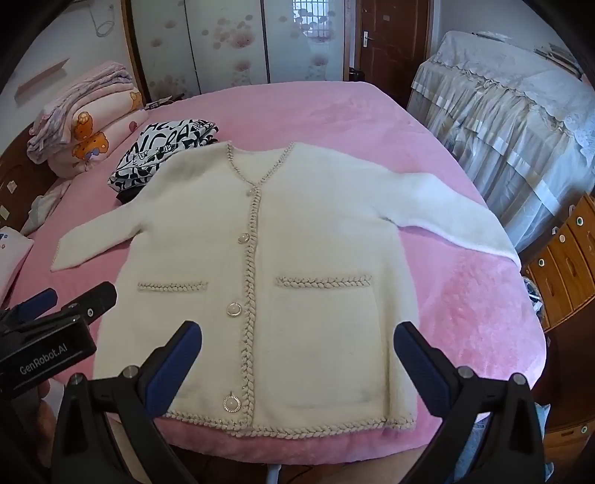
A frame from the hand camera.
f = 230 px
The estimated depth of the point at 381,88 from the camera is 2100 millimetres.
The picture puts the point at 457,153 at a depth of 959 millimetres.
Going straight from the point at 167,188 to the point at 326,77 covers 1967 millimetres.
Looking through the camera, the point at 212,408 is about 229 millimetres away.
